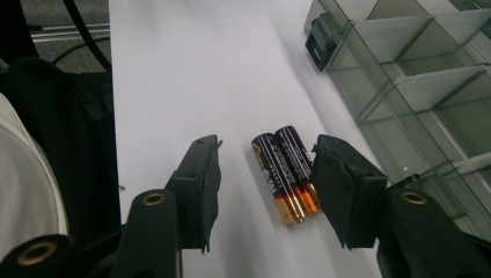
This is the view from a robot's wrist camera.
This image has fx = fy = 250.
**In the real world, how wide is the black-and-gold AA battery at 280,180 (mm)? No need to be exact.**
13mm.

